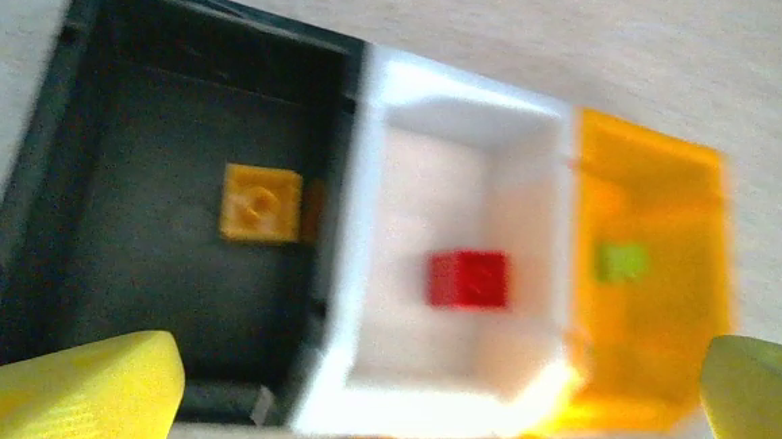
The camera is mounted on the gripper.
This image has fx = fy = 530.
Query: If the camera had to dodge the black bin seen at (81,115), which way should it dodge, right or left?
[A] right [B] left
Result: A
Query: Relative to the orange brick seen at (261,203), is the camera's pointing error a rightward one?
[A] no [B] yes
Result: B
